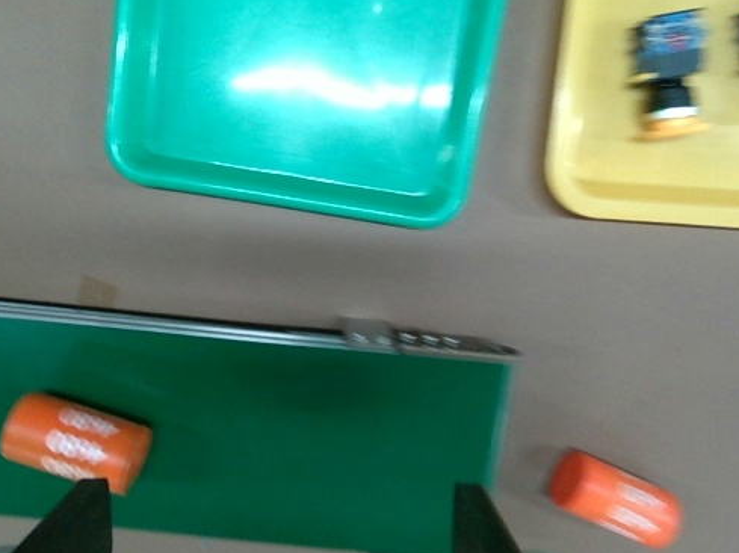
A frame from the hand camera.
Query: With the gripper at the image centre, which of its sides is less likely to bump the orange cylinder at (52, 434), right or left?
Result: Right.
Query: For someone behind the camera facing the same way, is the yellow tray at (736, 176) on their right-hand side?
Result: Yes.
